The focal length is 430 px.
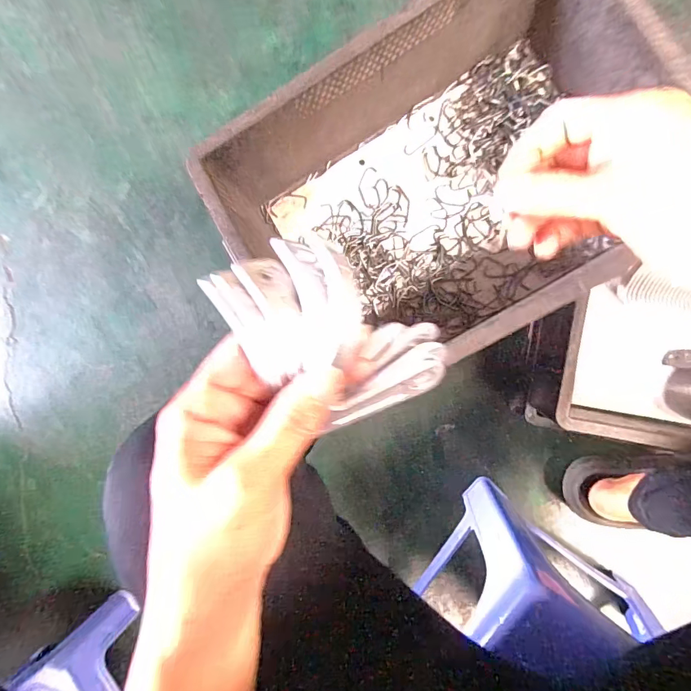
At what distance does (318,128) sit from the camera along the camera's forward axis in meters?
0.380

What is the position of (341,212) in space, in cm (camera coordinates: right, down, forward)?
(-0.4, -13.4, 43.6)

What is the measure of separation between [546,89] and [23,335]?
888 millimetres

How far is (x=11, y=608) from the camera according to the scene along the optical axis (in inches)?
31.44

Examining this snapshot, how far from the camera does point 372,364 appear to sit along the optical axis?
0.201 m

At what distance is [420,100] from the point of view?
412mm

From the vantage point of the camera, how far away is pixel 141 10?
0.748 meters

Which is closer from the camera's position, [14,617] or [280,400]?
[280,400]

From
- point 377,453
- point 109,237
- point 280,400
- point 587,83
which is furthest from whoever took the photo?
point 109,237

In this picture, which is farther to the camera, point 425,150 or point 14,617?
point 14,617

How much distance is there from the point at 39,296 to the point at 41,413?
8.38 inches

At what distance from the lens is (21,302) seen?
31.10 inches

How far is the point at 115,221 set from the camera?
0.769 metres

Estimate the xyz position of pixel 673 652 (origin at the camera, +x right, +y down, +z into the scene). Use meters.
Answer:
(0.262, 0.245, 0.344)

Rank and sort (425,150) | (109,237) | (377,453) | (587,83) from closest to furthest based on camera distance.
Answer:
1. (587,83)
2. (425,150)
3. (377,453)
4. (109,237)

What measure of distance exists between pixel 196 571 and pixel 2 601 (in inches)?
36.62

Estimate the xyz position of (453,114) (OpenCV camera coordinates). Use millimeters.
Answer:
(105, -225, 419)

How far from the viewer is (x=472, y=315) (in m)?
0.412

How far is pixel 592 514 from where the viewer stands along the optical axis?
0.583 m

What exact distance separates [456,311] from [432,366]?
0.726 ft

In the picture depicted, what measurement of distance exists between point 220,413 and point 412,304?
0.277 meters

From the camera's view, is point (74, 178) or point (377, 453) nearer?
point (377, 453)

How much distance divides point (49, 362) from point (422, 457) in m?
0.672
